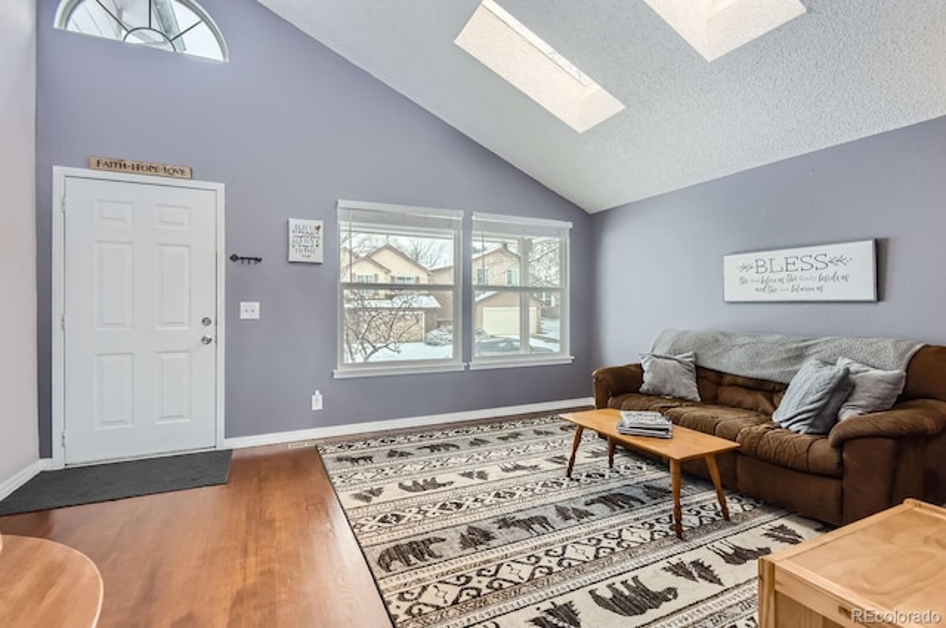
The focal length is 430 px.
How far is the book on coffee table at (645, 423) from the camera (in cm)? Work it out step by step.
Edge pixels: (619, 420), (672, 426)
Actual size ≈ 30.9 cm
Apparent size = √((672 - 619)² + (426 - 420)²) = 53 px
Depth = focal length · actual size / apparent size = 430 · 30.9 / 53 = 250.7 cm
